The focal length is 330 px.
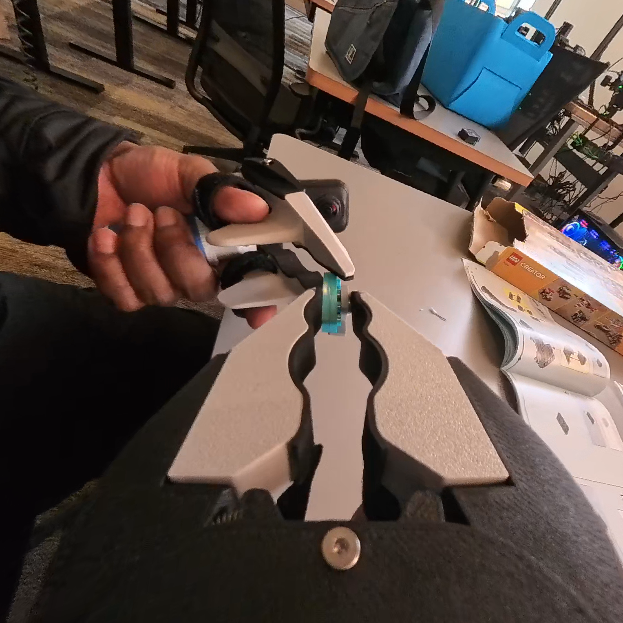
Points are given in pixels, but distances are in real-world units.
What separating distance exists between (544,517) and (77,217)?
0.837 ft

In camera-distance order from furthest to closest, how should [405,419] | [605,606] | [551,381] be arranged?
[551,381], [405,419], [605,606]

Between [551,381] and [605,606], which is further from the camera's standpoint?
[551,381]

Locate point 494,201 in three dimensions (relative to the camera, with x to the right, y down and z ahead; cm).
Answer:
(33.0, -19.6, 56.4)

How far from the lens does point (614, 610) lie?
0.042 metres

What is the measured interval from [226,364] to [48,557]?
35.86 inches

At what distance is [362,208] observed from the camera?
0.441 meters

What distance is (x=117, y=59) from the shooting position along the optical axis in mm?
2196

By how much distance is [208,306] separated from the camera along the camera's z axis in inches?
46.20

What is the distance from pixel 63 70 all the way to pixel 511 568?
8.497ft

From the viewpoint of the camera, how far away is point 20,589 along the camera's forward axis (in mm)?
654

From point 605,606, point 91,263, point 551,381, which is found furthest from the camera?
point 551,381

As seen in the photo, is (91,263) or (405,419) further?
(91,263)

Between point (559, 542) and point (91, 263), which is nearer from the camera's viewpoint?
point (559, 542)

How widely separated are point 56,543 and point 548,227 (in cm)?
112.5

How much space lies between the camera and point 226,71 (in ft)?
4.437

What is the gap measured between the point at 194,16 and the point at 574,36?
12.414ft

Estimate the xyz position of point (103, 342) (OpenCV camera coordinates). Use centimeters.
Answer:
(-19.2, 3.0, 32.8)

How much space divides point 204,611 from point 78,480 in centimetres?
36.7

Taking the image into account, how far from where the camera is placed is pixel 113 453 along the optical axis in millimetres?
341

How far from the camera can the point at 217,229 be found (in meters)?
0.178

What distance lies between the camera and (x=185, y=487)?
64 mm

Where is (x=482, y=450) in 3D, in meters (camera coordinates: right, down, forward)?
(0.037, 0.030, 0.066)
